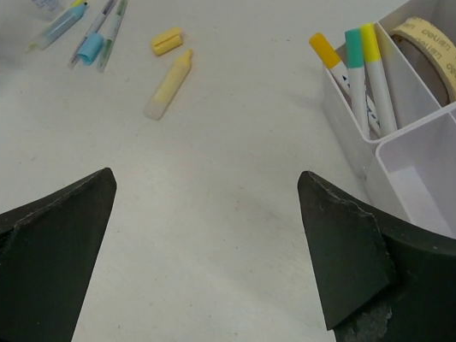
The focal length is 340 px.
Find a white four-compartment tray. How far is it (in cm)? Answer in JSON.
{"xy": [428, 174], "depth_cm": 27.0}
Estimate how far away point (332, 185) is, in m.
0.126
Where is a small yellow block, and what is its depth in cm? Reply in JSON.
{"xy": [167, 40], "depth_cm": 43.2}
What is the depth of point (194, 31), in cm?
44.8
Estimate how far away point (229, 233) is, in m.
0.310
